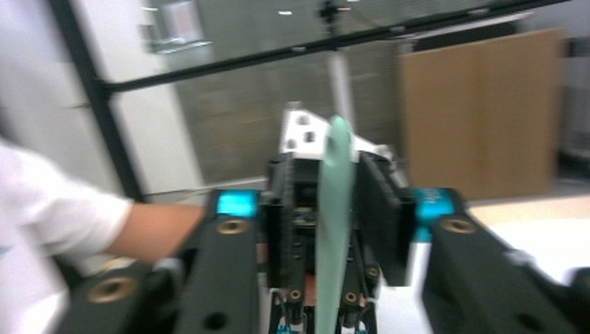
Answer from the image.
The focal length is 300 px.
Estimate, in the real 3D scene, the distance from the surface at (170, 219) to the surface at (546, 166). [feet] 6.6 feet.
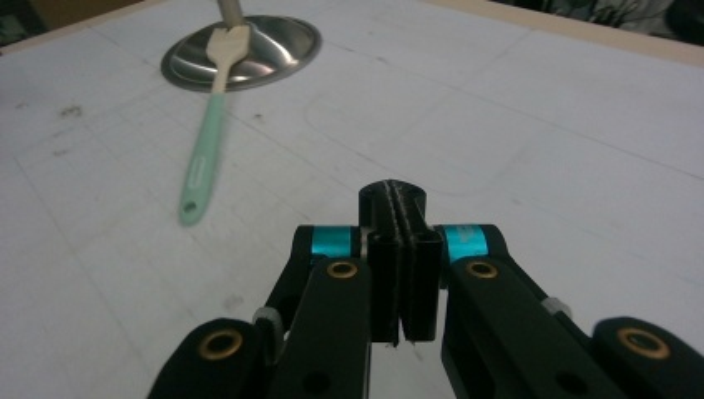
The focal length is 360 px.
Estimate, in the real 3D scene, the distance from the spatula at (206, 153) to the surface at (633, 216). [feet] 0.8 feet.
